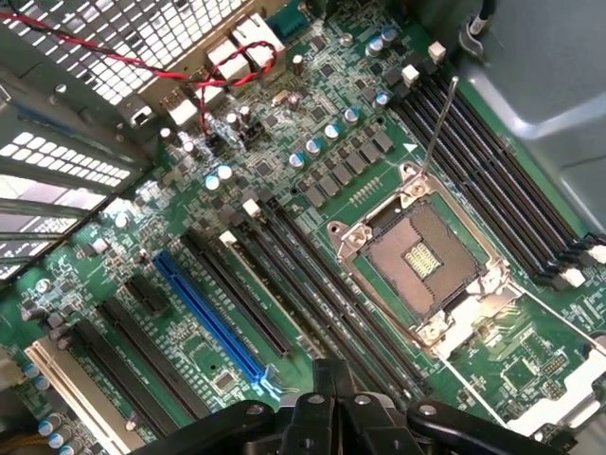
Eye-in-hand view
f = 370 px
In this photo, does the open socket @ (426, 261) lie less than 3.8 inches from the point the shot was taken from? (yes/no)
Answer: No
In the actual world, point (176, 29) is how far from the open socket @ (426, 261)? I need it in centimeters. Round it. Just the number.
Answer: 18
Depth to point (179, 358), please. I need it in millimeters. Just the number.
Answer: 218
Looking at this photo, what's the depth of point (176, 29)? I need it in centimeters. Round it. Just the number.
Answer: 17
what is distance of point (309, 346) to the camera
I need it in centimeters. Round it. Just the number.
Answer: 22
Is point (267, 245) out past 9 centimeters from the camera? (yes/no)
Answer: Yes
